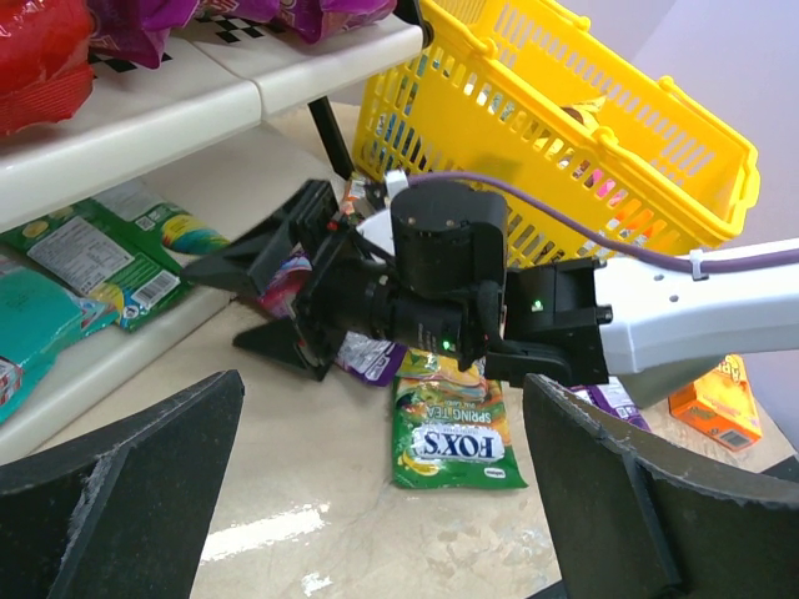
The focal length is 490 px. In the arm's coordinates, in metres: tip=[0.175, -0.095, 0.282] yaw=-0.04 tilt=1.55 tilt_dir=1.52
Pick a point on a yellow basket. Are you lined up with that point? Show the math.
Yellow basket: pixel (664, 180)
Where the gripper would land if lowered straight down: (252, 573)
Offset right in the picture ≈ 0.275 m
Offset up in the picture ≈ 0.290 m
Picture right, in the arm's axes = (cos(yaw), sin(yaw)) = (cos(-0.04), sin(-0.04)) = (0.999, -0.040)
Picture up, in the arm's axes = (-sin(yaw), cos(yaw)) = (0.040, 0.999)
Move = offset right × picture right + offset up × picture up = 0.275 × (0.999, -0.040) + 0.290 × (0.040, 0.999) = (0.286, 0.279) m
New position = tip + move = (0.175, -0.095) + (0.286, 0.279) = (0.461, 0.184) m
Distance to move = √(0.286² + 0.279²) = 0.400 m
Lined up (within 0.02 m)? 0.400 ≥ 0.02, so no
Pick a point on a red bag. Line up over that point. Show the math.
Red bag: pixel (45, 81)
Where the gripper would land if lowered straight down: (252, 573)
Offset right in the picture ≈ -0.139 m
Offset up in the picture ≈ 0.112 m
Picture right, in the arm's axes = (cos(yaw), sin(yaw)) = (cos(-0.04), sin(-0.04)) = (0.999, -0.040)
Picture up, in the arm's axes = (-sin(yaw), cos(yaw)) = (0.040, 0.999)
Move = offset right × picture right + offset up × picture up = -0.139 × (0.999, -0.040) + 0.112 × (0.040, 0.999) = (-0.134, 0.117) m
New position = tip + move = (0.175, -0.095) + (-0.134, 0.117) = (0.041, 0.022) m
Distance to move = √((-0.134)² + 0.117²) = 0.178 m
Lined up already (within 0.02 m)? 0.178 ≥ 0.02, so no
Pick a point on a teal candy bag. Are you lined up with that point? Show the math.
Teal candy bag: pixel (43, 318)
Where the gripper would land if lowered straight down: (252, 573)
Offset right in the picture ≈ -0.179 m
Offset up in the picture ≈ 0.134 m
Picture right, in the arm's axes = (cos(yaw), sin(yaw)) = (cos(-0.04), sin(-0.04)) = (0.999, -0.040)
Picture up, in the arm's axes = (-sin(yaw), cos(yaw)) = (0.040, 0.999)
Move = offset right × picture right + offset up × picture up = -0.179 × (0.999, -0.040) + 0.134 × (0.040, 0.999) = (-0.173, 0.141) m
New position = tip + move = (0.175, -0.095) + (-0.173, 0.141) = (0.002, 0.046) m
Distance to move = √((-0.173)² + 0.141²) = 0.223 m
Lined up (within 0.02 m)? 0.223 ≥ 0.02, so no
